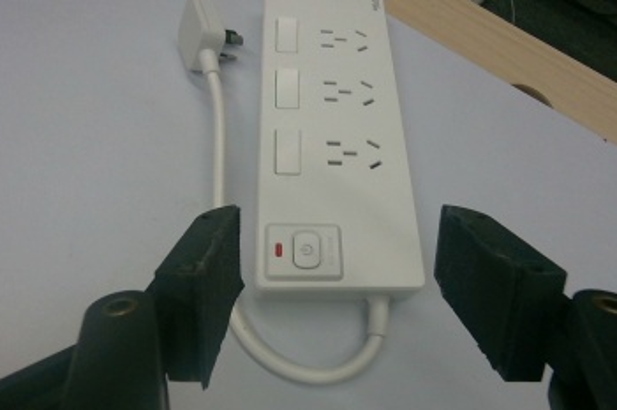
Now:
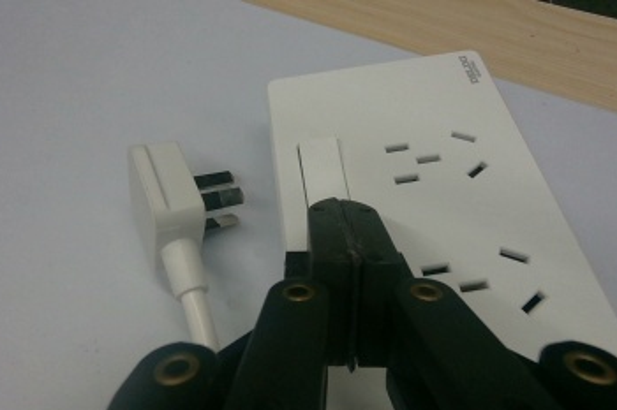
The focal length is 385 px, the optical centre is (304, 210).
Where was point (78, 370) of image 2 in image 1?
[142, 108]
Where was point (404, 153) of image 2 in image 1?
[329, 35]
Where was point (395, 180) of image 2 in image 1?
[321, 45]
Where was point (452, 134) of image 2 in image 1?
[356, 31]
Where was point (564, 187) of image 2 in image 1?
[411, 78]
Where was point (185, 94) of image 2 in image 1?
out of view
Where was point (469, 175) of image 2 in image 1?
[358, 50]
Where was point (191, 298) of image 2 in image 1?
[212, 75]
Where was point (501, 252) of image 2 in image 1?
[361, 83]
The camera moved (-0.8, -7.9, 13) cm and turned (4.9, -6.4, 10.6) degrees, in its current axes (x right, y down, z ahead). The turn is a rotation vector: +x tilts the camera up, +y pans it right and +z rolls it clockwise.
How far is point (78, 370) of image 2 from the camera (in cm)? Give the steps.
Match in image 1: (142, 108)
Lens distortion: small
Without the rotation = (142, 108) rotated by (-4.9, 6.4, -10.6) degrees = (180, 172)
Parallax in y = 172 - 370 = -198 px
Pixels from centre = 172 - 210 = -38 px
Depth = (focal length · move down - pixels from centre · move ahead) / parallax = (385 · (-7.9) - (-38) · 13) / (-198) = (-3041.5 - (-494)) / (-198) = -2547.5 / (-198) = 12.9 cm
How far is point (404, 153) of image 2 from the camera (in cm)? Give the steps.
Match in image 1: (329, 35)
Lens distortion: small
Without the rotation = (329, 35) rotated by (-4.9, 6.4, -10.6) degrees = (342, 66)
Parallax in y = 66 - 153 = -87 px
Pixels from centre = 66 - 210 = -144 px
Depth = (focal length · move down - pixels from centre · move ahead) / parallax = (385 · (-7.9) - (-144) · 13) / (-87) = (-3041.5 - (-1872)) / (-87) = -1169.5 / (-87) = 13.4 cm
